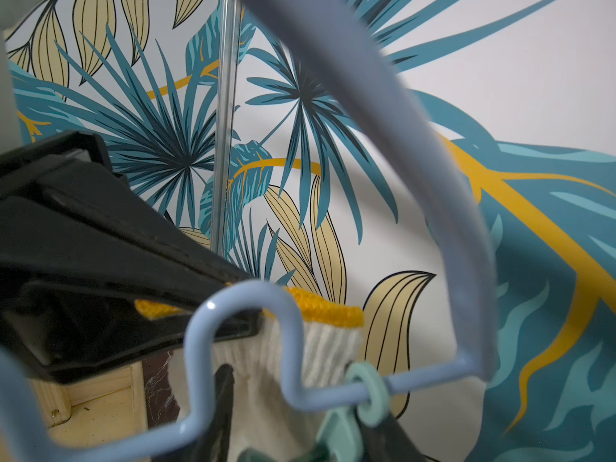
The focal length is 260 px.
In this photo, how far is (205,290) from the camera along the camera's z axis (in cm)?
7.8

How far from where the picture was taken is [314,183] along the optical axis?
0.393 metres

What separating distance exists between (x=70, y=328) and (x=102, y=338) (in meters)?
0.011

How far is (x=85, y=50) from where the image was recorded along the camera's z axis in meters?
0.457

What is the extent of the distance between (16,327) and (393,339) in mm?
301

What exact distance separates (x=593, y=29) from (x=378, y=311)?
0.261m

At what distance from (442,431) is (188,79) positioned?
71.2cm

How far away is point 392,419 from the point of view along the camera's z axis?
0.233 feet

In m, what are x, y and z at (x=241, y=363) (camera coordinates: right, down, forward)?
(-0.027, 0.049, 0.102)

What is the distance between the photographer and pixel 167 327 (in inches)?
3.51

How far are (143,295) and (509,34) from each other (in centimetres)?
27.9

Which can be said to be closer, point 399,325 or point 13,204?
point 13,204

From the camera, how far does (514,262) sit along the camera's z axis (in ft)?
0.680

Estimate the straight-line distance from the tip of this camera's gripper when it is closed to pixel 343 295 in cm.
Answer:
26.8

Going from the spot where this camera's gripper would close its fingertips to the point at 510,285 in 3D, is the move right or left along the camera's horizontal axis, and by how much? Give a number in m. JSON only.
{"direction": "right", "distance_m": 0.159}

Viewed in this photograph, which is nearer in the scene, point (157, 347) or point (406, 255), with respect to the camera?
point (157, 347)

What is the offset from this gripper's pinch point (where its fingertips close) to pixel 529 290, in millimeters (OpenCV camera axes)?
(166, -10, 106)

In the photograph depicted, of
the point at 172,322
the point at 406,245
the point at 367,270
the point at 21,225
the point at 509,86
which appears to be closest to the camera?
the point at 21,225

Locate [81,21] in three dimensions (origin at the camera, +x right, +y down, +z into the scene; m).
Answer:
(-0.417, -0.359, 0.439)

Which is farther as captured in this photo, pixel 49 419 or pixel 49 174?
pixel 49 419

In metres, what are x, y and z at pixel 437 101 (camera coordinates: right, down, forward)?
(0.117, -0.110, 0.244)

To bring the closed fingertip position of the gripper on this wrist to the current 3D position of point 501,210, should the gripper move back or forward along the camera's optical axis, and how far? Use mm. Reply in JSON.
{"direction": "forward", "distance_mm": 116}

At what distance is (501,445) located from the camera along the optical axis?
0.723 feet

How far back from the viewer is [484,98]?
0.216 m

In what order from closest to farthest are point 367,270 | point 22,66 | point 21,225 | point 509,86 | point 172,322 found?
1. point 21,225
2. point 172,322
3. point 509,86
4. point 367,270
5. point 22,66

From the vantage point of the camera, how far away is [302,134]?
1.343ft

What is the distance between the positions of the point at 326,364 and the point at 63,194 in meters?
0.100
